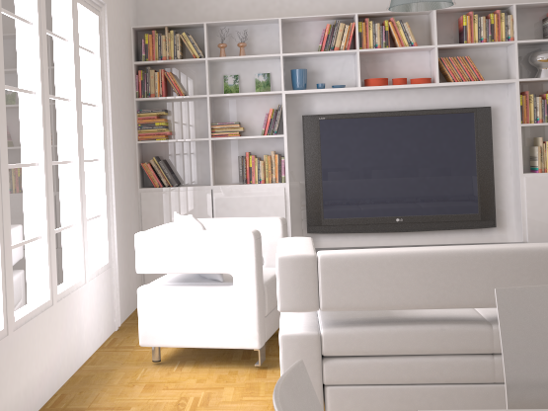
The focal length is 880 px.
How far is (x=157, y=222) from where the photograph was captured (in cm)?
782

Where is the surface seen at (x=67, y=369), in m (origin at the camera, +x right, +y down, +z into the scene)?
(-1.24, 0.98, 5.22)

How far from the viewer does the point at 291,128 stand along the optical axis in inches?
316

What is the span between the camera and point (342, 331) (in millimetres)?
4009

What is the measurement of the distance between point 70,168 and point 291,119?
2.89 m

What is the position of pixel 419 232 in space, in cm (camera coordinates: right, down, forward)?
(130, 24, 808)

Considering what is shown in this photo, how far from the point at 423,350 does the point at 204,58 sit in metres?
4.39

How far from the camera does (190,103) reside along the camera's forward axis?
8040mm

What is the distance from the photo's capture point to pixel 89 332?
5.80 meters

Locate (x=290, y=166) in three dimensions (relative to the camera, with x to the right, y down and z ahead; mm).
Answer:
(150, -360, 8061)

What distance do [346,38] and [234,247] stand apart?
10.1ft

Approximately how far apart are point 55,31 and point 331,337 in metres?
2.68

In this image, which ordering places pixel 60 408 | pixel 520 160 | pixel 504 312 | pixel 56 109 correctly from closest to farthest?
pixel 504 312 < pixel 60 408 < pixel 56 109 < pixel 520 160

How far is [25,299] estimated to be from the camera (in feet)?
15.0

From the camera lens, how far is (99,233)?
6399mm

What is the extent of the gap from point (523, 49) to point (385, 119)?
1.36m

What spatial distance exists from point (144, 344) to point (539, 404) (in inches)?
135

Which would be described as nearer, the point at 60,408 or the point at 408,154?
the point at 60,408

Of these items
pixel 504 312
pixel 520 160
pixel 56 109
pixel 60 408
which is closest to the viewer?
pixel 504 312

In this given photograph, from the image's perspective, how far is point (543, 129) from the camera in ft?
26.2

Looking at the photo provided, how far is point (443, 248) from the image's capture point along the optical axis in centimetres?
400

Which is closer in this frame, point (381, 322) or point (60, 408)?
point (381, 322)

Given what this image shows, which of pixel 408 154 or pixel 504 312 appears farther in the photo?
pixel 408 154
